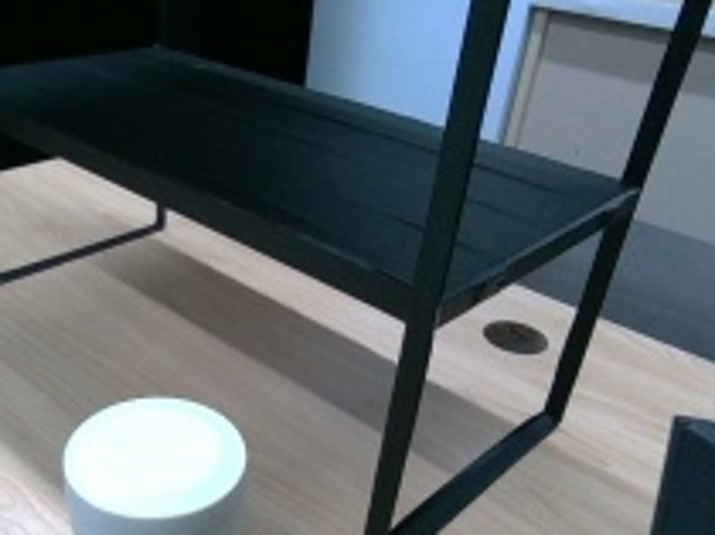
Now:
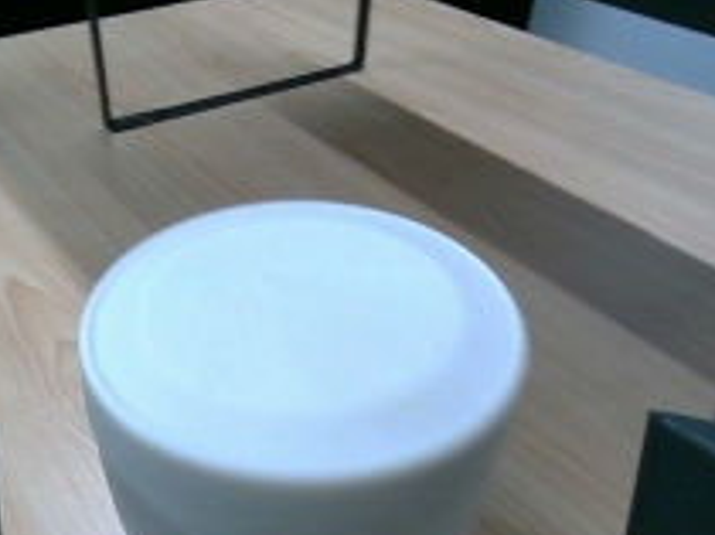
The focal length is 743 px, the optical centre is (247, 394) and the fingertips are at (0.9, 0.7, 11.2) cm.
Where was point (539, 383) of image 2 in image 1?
[303, 460]
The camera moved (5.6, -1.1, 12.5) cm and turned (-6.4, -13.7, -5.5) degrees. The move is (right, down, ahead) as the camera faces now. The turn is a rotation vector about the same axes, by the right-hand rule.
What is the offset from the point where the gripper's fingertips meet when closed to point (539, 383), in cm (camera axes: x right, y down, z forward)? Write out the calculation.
Same point in image 1: (303, 460)
Lens distortion: too large to triangulate
Estimated depth ≈ 31.6 cm
Right of the camera = (x - centre x) × depth / focal length = (539 - 247) × 31.6 / 743 = 12.4 cm
Down from the camera = (y - centre y) × depth / focal length = (383 - 394) × 31.6 / 743 = -0.5 cm
Offset = (right, down, depth) - fingertips = (12.4, -0.5, 31.6) - (0.9, 0.7, 11.2) = (11.5, -1.2, 20.4) cm
Between the fingers? no
